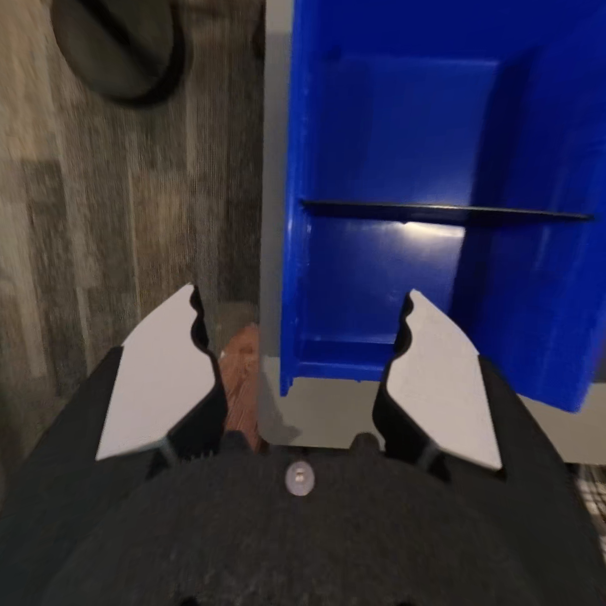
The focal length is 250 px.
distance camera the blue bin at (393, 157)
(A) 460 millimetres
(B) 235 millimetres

(B) 235 millimetres

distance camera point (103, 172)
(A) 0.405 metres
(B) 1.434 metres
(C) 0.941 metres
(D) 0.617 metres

(C) 0.941 metres

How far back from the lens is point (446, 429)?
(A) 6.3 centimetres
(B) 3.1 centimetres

(A) 6.3 centimetres

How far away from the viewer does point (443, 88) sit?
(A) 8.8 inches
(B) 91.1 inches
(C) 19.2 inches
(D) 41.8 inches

(A) 8.8 inches

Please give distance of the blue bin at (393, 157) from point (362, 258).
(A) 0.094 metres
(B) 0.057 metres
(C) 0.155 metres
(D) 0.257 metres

(A) 0.094 metres

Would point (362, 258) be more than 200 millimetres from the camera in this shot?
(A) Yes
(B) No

(A) Yes

